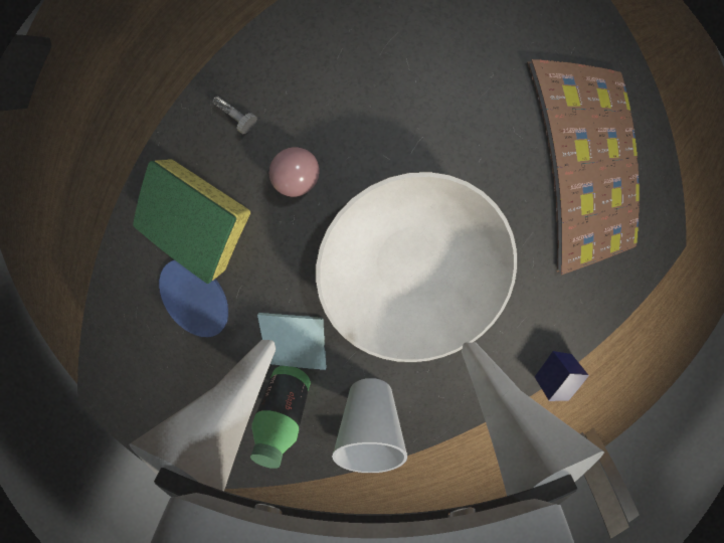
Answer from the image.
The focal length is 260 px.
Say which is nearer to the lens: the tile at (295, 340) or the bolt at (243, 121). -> the bolt
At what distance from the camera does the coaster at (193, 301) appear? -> 26.1 centimetres
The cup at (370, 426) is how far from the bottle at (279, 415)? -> 9.2 centimetres
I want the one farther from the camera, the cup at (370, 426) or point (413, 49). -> the cup at (370, 426)
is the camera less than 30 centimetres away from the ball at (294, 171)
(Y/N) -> Y
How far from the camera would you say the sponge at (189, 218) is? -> 19.2 centimetres
